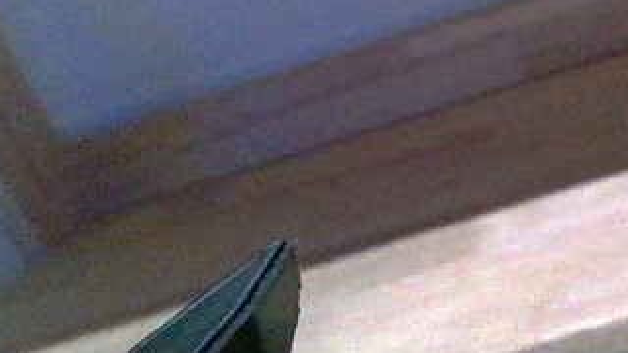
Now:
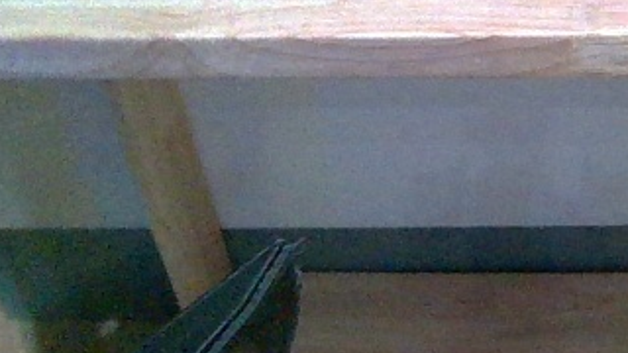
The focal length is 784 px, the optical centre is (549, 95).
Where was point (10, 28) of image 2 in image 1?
out of view
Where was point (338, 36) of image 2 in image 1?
out of view
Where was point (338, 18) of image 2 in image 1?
out of view
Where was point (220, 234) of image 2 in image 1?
out of view
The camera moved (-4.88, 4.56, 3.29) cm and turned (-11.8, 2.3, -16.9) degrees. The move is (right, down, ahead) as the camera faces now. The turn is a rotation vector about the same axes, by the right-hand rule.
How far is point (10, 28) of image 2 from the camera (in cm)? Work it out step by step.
Same point in image 1: out of view, so can't triangulate
Depth ≈ 28.2 cm
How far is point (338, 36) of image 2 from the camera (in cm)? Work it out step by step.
Same point in image 1: out of view, so can't triangulate
Depth ≈ 27.0 cm
